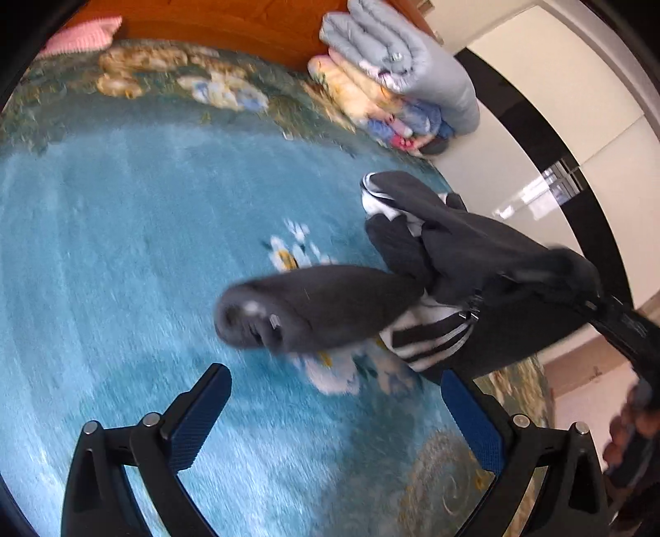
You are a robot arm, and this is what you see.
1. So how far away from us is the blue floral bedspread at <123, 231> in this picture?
5.8 inches.
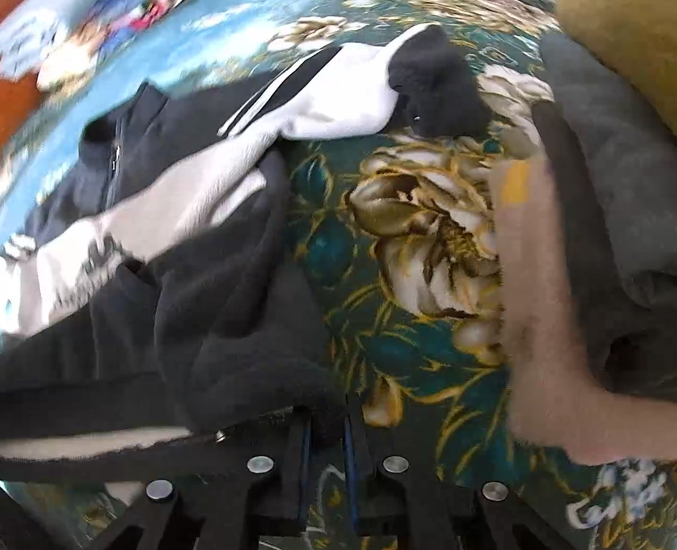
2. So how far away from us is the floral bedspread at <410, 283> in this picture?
8.5 inches.
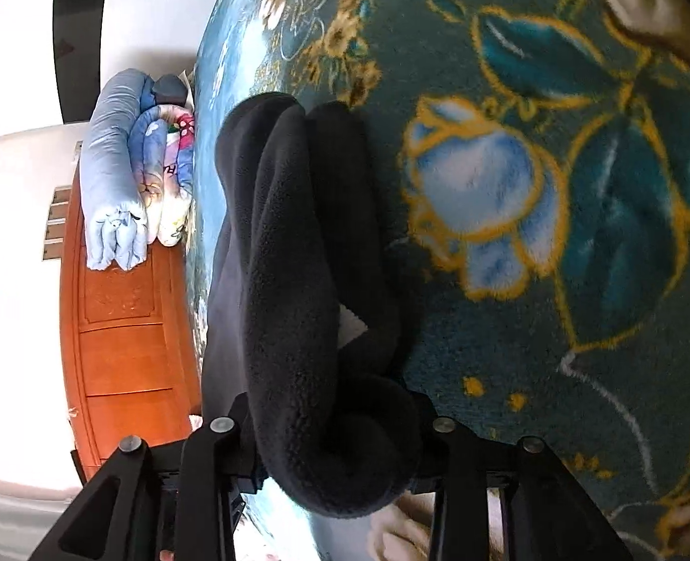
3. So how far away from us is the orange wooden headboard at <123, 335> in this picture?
38.3 inches.
